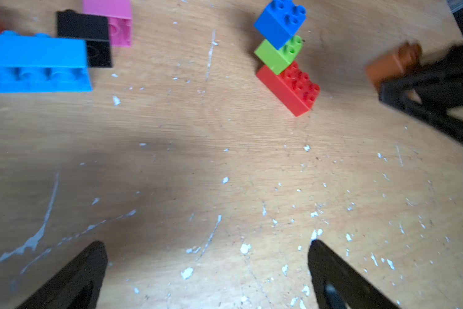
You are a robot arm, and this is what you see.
Input: In the gripper frame, what's the up/down move from the current aim to the lime green brick at pixel [276, 58]? Reply in plain English.
Output: You need 58 millimeters up.
Input: In 3D, how far are the fingertips from the pink brick at pixel [112, 6]? Reply in plain English.
Output: About 160 millimeters from the pink brick at pixel [112, 6].
Input: How far must I translate sideways so my jaws align with the lime green brick at pixel [276, 58]? Reply in plain English.
Output: 70 millimeters right or so.
Input: Tell me how much farther the gripper must advance to line up with the lime green brick at pixel [276, 58]. Reply in plain English.
Output: Looks like 139 millimeters.
